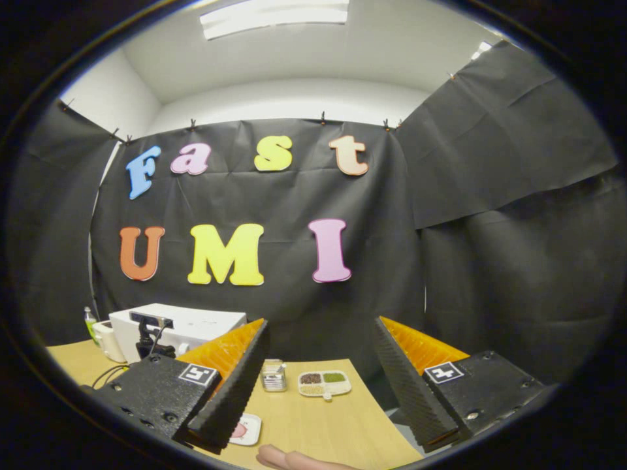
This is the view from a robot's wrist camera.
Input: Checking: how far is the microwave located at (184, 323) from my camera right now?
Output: about 0.479 meters
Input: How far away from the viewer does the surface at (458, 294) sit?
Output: about 0.657 meters
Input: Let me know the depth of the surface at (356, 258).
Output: about 0.910 meters
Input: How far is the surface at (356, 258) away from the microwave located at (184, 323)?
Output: about 0.734 meters
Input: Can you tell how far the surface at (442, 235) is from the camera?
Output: about 0.779 meters
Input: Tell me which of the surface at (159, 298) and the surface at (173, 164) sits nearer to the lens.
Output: the surface at (159, 298)
